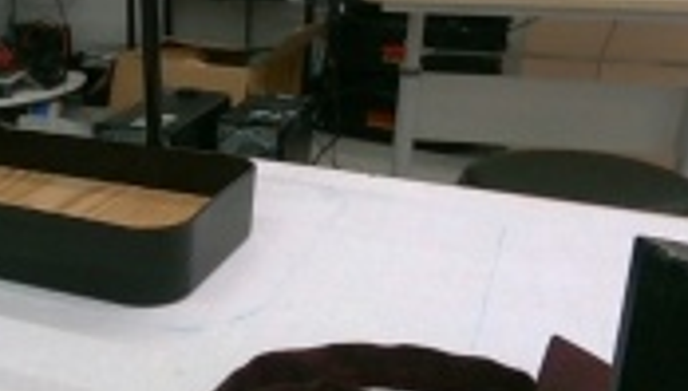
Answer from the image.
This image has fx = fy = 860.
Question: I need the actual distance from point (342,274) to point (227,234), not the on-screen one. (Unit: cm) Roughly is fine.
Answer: About 5 centimetres.

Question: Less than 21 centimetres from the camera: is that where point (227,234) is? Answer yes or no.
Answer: No.

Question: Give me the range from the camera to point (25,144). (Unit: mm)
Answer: About 394 millimetres.

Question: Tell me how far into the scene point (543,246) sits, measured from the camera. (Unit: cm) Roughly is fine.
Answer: About 38 centimetres.

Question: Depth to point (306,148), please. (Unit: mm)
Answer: About 2023 millimetres.

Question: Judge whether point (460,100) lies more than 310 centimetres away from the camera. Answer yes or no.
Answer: No.

